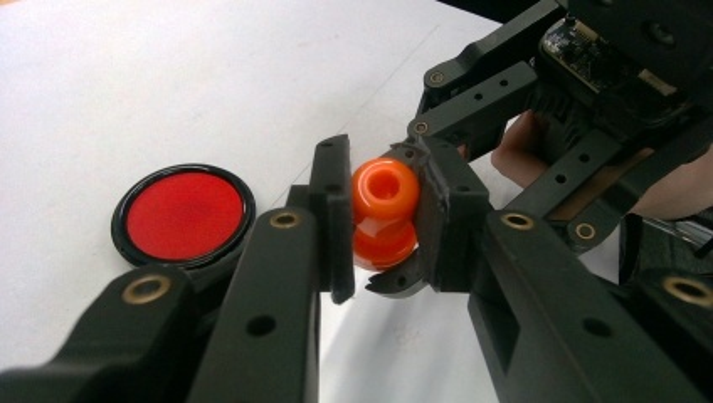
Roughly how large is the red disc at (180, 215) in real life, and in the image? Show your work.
Physical span ≈ 5.5 cm
Edges: (128, 215), (242, 215)
Apparent span = 242 − 128 = 114 px
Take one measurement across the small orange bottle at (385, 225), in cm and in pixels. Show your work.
Physical span ≈ 3.2 cm
Edges: (385, 158), (385, 269)
Apparent span = 269 − 158 = 111 px
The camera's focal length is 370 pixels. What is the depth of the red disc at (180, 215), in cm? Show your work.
Depth = focal length × physical span / apparent span = 370 × 5.5 / 114 = 17.9 cm
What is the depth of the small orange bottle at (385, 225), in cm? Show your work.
Depth = focal length × physical span / apparent span = 370 × 3.2 / 111 = 10.7 cm
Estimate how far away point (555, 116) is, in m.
0.137
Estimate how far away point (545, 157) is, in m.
0.170
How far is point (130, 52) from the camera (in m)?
0.281
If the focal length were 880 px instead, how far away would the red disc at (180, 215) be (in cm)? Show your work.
Depth = focal length × physical span / apparent span = 880 × 5.5 / 114 = 42.5 cm
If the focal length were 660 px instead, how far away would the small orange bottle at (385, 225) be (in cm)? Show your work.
Depth = focal length × physical span / apparent span = 660 × 3.2 / 111 = 19.0 cm
